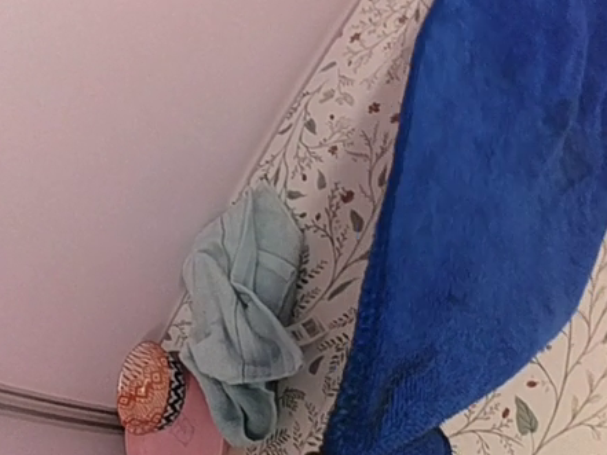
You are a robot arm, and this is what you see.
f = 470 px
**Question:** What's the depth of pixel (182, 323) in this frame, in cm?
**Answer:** about 61.9 cm

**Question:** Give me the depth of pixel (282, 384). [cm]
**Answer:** about 47.7 cm

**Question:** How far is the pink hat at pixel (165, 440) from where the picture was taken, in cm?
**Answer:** about 54.2 cm

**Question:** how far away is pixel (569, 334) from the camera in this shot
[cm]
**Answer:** about 32.1 cm

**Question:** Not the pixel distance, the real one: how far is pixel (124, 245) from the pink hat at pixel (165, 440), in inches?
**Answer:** about 10.1 in

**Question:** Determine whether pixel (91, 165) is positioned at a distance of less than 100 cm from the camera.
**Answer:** yes

